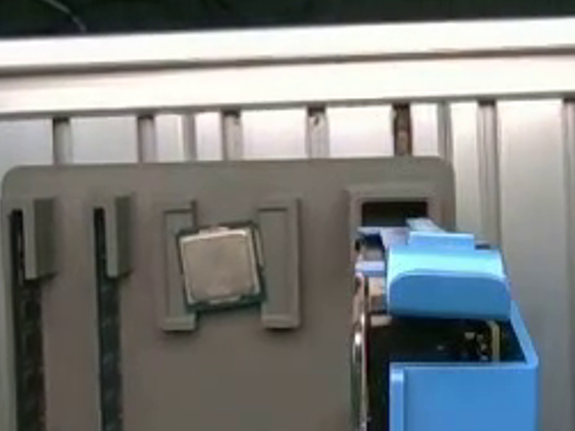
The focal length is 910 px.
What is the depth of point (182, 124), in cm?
42.3
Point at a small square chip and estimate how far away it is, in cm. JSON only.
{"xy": [223, 269], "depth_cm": 40.6}
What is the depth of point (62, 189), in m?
0.41
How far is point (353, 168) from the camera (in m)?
0.42
